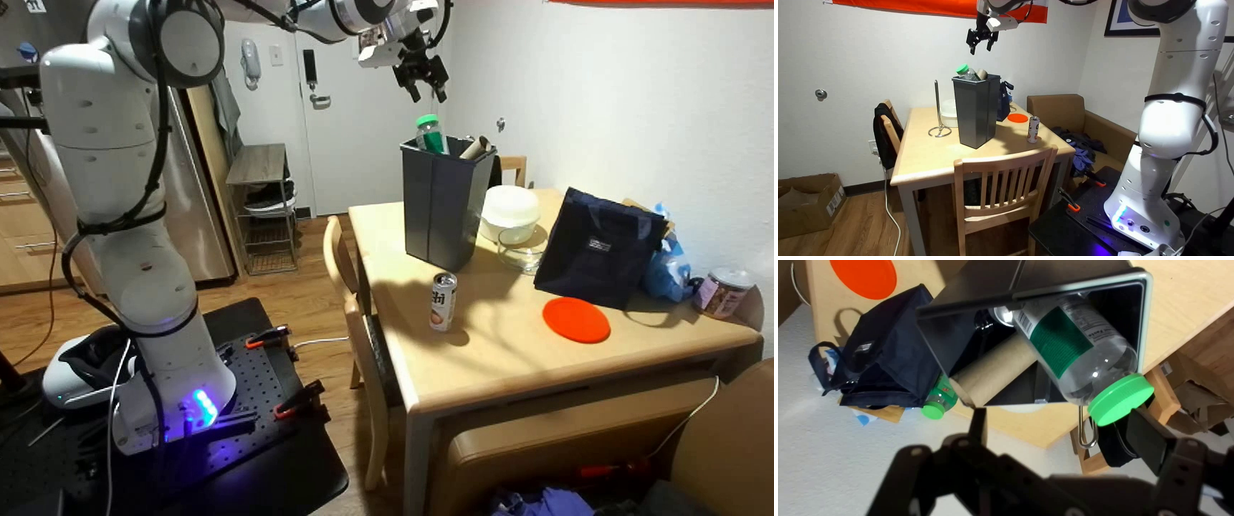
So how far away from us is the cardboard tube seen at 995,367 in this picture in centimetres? Around 31.9 cm.
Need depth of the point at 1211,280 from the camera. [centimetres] Around 52.2 cm.
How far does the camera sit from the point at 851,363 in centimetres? Around 55.1 cm.
